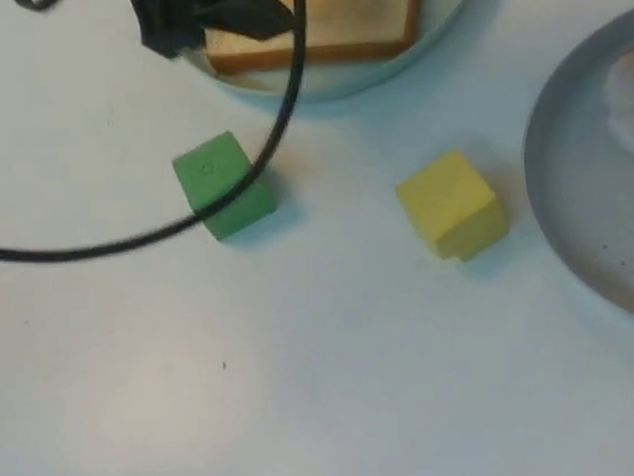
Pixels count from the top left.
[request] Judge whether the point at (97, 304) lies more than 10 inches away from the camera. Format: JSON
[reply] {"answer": true}
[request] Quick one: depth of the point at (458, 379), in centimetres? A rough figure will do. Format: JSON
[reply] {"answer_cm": 45}
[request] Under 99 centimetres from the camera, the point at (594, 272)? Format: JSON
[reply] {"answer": true}
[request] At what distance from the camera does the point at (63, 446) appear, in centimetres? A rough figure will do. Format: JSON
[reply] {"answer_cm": 50}
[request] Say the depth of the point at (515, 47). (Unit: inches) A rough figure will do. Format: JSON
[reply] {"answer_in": 21}
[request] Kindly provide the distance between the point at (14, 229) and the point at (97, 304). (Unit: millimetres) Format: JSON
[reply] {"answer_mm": 80}
